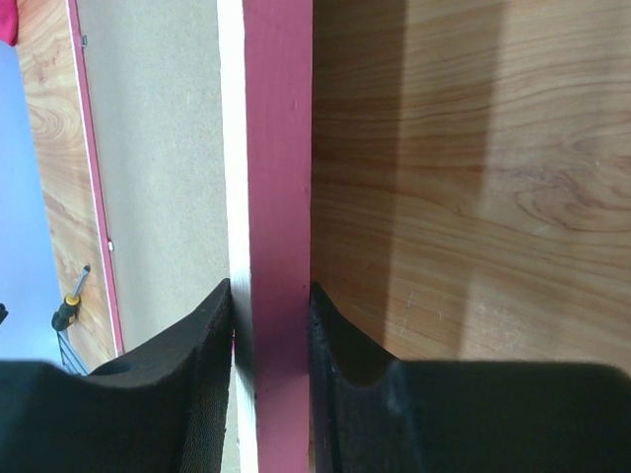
Looking through the camera, the surface at x=440, y=91 is about 14.8 cm away.
Of the surface at x=612, y=315 and the surface at x=33, y=37, nearest the camera position is the surface at x=612, y=315.
The distance from the camera to the surface at x=17, y=87 is 62.2 cm.
Along the camera's viewing axis, the surface at x=54, y=19 is 42.0 cm out.
